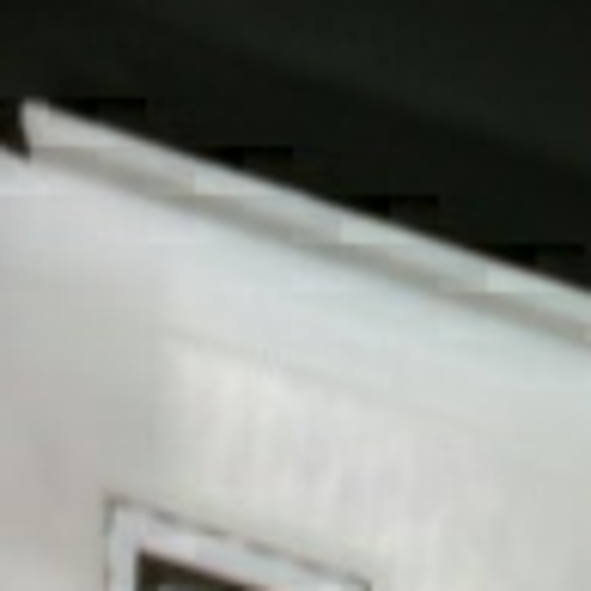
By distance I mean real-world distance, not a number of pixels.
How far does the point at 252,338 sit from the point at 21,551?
27 millimetres

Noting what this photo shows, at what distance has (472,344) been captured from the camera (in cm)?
8.8

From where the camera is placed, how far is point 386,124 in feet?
0.316

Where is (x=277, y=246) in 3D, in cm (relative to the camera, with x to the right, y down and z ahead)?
(-0.2, -0.3, 9.1)

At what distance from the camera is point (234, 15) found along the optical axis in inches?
3.80

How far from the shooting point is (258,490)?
0.095m

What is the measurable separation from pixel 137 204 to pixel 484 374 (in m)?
0.033

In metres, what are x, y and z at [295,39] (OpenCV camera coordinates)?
(0.000, -0.014, 0.096)

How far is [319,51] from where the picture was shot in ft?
0.314

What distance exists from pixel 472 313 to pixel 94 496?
0.038 metres

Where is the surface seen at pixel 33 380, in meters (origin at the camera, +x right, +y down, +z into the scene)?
(-0.025, 0.005, 0.096)

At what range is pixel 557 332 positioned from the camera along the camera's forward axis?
0.089m

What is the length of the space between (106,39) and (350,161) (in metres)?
0.026

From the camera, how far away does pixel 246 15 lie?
96 mm

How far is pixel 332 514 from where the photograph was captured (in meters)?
0.094

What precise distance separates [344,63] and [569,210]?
24 millimetres

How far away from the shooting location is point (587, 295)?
0.095 metres
